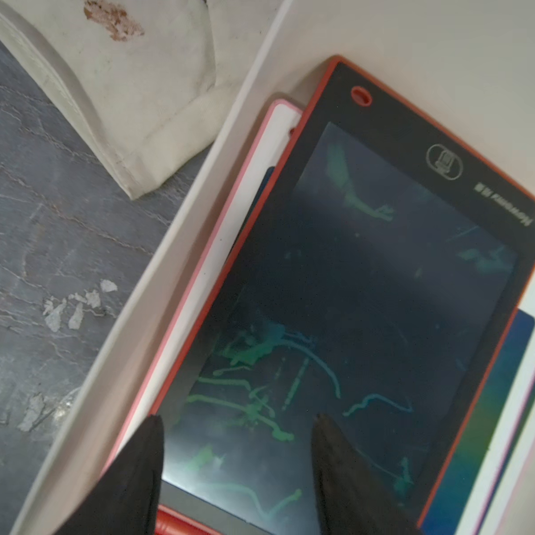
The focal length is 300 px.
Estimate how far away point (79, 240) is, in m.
0.152
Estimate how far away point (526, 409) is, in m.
0.163
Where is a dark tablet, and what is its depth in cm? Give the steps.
Position in the image: (353, 322)
Opposite edges: (224, 268), (478, 395)
Size in pixels = sqrt((478 - 224)**2 + (395 - 268)**2) = 284 px
Actual size ~ 14.3 cm
Distance from the camera = focal length * actual size / size in pixels = 300 * 14.3 / 284 = 15.1 cm
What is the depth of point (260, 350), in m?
0.140
